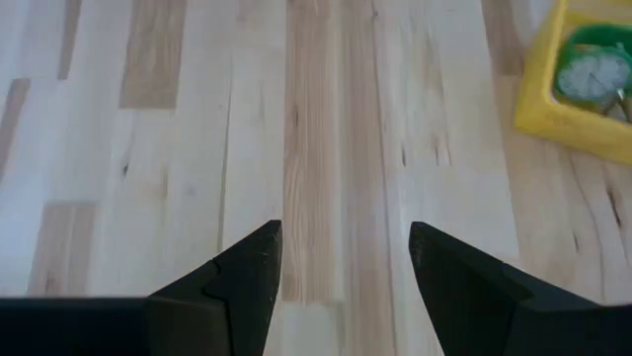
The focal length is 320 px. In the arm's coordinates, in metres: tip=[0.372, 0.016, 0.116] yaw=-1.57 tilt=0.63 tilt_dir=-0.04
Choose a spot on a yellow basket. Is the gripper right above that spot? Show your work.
Yellow basket: at (549, 119)
Going straight down, the gripper lands at: (326, 252)
Gap right in the image ≈ 0.152 m
Gap up in the image ≈ 0.087 m
Image right, in the arm's axes = (cos(yaw), sin(yaw)) = (cos(-1.57), sin(-1.57)) = (0.001, -1.000)
Image up, in the arm's axes = (-sin(yaw), cos(yaw)) = (1.000, 0.001)
Move = gap right · image right + gap up · image up = 0.152 · (0.001, -1.000) + 0.087 · (1.000, 0.001) = (0.087, -0.152) m
Goal = tip + move = (0.372, 0.016) + (0.087, -0.152) = (0.459, -0.136) m
Distance to move = √(0.087² + (-0.152)²) = 0.175 m
Lined up (within 0.02 m)? 0.175 ≥ 0.02, so no
